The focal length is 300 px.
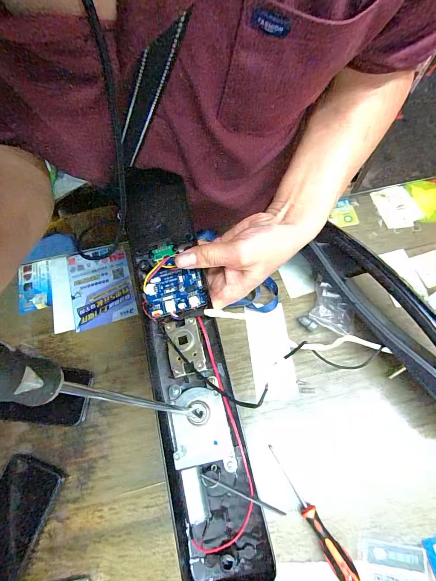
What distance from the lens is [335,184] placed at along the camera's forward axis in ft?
1.036

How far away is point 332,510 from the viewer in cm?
33.3

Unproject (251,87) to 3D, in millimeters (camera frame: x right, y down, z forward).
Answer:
(23, -139, 220)

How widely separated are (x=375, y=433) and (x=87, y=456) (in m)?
0.376

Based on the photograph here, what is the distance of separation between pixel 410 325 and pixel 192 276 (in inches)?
12.21

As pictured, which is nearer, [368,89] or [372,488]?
[368,89]

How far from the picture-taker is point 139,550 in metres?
0.330

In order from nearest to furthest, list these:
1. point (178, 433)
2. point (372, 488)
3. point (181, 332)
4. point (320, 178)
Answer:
point (178, 433)
point (181, 332)
point (320, 178)
point (372, 488)

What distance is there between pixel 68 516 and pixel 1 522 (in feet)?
0.250

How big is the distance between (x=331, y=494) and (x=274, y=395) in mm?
129

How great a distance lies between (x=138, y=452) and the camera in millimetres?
378

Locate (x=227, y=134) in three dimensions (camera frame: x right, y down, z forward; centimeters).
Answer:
(0.8, -13.4, 27.1)

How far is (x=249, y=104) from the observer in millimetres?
235

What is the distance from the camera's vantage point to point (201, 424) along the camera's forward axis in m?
0.254

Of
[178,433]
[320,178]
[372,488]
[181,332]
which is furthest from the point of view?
[372,488]

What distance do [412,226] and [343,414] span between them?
1.057ft

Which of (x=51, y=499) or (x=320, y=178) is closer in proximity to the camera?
(x=320, y=178)

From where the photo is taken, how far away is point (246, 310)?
441 mm

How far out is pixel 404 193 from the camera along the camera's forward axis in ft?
1.712

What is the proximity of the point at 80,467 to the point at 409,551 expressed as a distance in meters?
0.406

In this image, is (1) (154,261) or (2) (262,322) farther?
(2) (262,322)

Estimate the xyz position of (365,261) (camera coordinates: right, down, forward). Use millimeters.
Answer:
(185, -34, 383)

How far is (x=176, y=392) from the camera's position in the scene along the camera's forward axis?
0.267 meters
